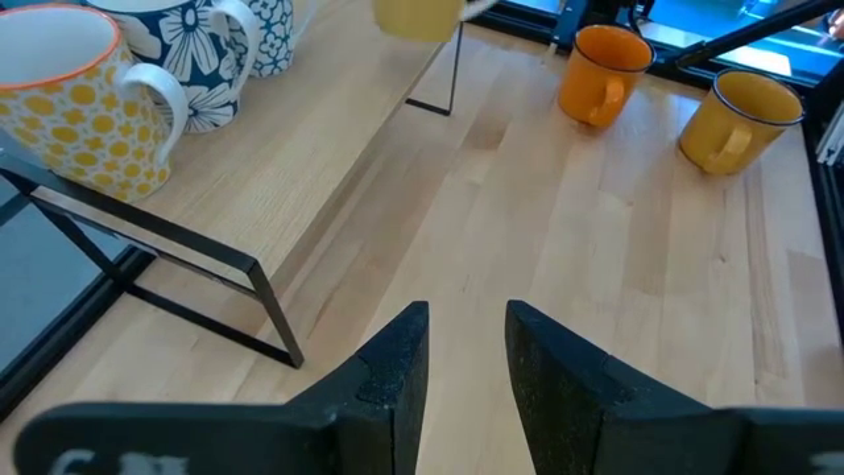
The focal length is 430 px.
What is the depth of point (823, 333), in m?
0.456
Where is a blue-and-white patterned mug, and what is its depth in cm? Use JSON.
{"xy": [174, 31], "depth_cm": 28.2}
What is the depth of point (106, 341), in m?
0.395
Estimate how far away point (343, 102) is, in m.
0.393
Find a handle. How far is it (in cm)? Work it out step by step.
Pixel: (604, 112)
Edge pixels: (598, 126), (621, 81)
Span in pixels = sqrt((621 - 598)**2 + (126 - 81)**2) = 51 px
Physical span ~ 6.8 cm
Distance = focal length * physical span / span in pixels = 430 * 6.8 / 51 = 57.3 cm
